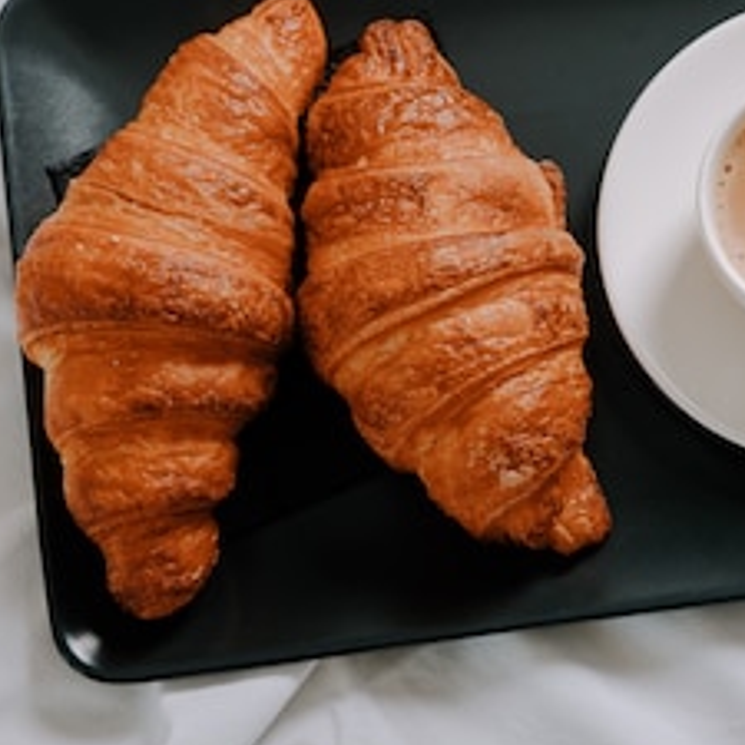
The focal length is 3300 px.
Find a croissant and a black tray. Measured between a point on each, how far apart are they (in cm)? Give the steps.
Croissant: at (173, 299), depth ≈ 89.4 cm
Black tray: at (571, 100), depth ≈ 96.4 cm
Offset across the image ≈ 11.7 cm
Depth offset = 96.4 - 89.4 = 7.0 cm
Distance = √(offset across the image² + depth offset²) = √(11.7² + 7.0²) = 13.6 cm
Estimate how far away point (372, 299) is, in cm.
90.1
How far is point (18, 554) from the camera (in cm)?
95.0
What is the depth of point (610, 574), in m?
0.937
